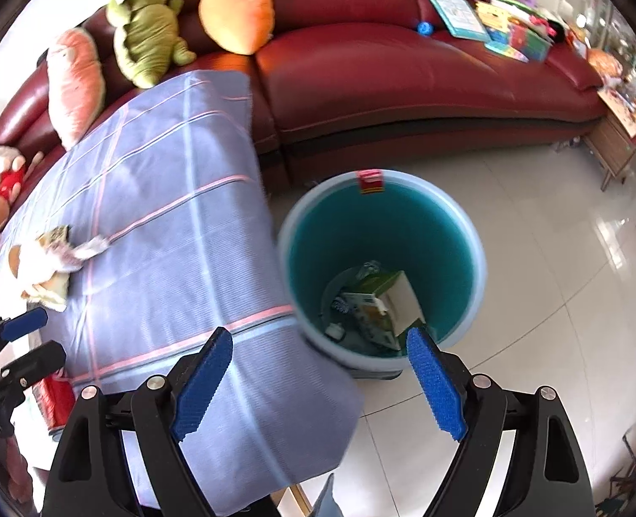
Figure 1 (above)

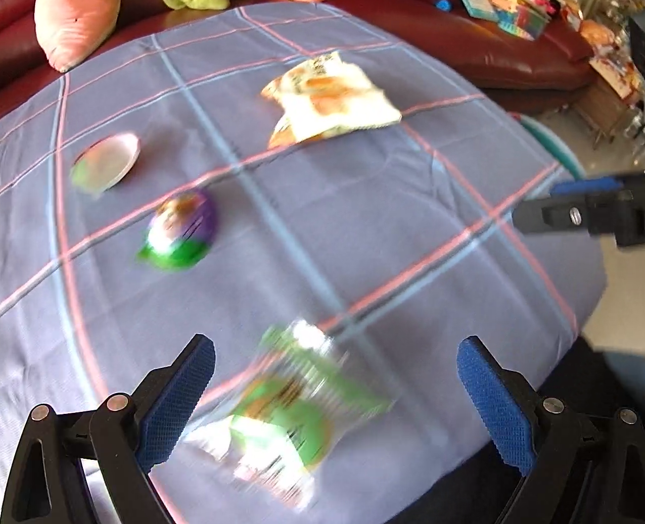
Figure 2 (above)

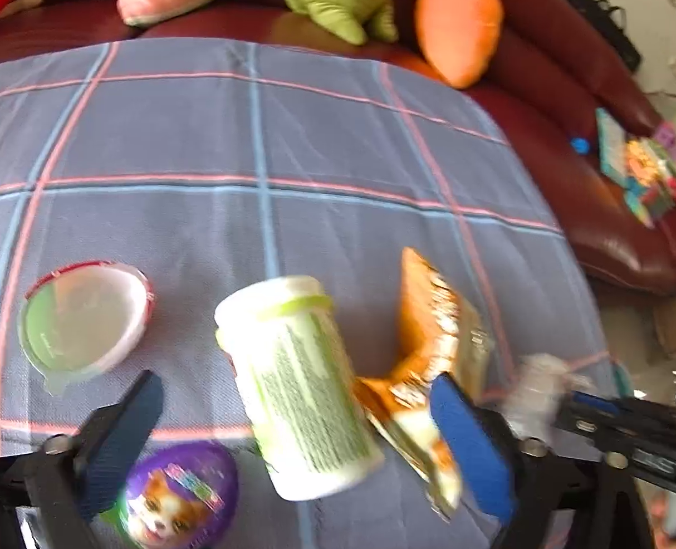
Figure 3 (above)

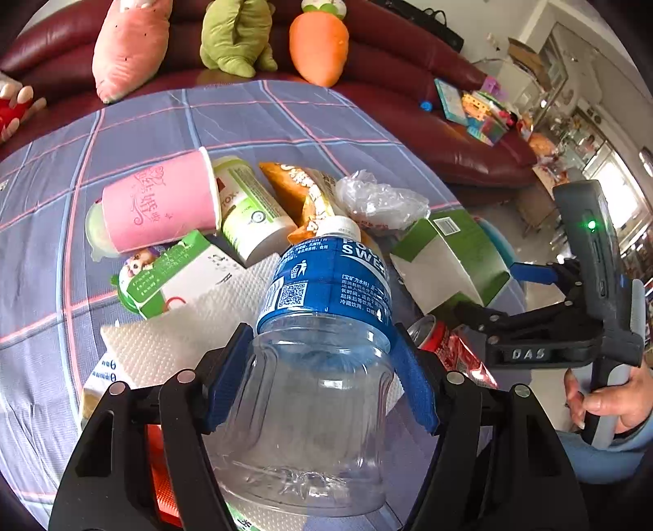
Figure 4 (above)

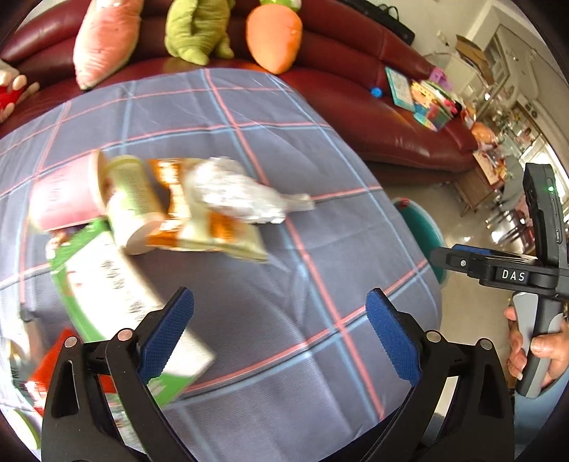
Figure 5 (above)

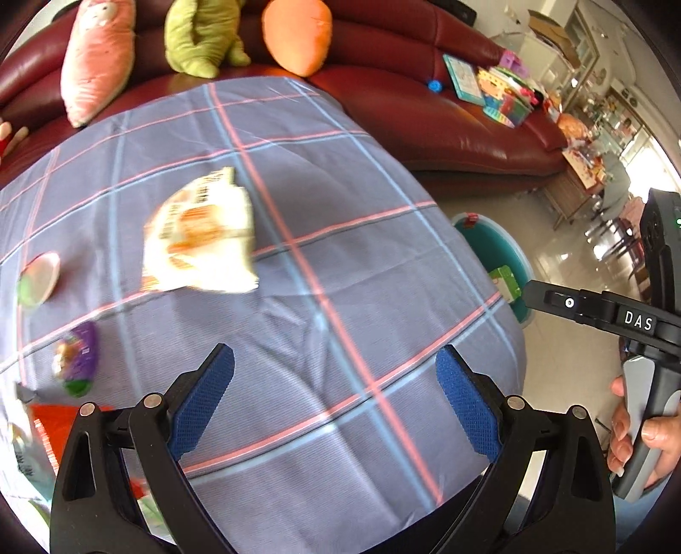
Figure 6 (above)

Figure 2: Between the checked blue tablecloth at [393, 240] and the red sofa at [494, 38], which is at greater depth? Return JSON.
{"value": "red sofa"}
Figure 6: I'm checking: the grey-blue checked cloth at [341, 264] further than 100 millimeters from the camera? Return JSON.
{"value": true}
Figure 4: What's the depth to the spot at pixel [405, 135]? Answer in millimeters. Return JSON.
{"value_mm": 684}
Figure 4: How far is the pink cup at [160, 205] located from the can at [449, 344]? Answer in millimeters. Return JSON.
{"value_mm": 232}
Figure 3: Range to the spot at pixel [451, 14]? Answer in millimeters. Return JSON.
{"value_mm": 606}
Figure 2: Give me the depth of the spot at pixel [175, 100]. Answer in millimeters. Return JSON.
{"value_mm": 282}
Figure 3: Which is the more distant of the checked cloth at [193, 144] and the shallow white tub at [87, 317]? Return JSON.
{"value": "checked cloth"}
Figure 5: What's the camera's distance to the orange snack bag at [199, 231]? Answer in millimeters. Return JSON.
{"value_mm": 166}
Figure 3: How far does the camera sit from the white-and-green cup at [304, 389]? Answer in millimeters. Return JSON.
{"value_mm": 129}
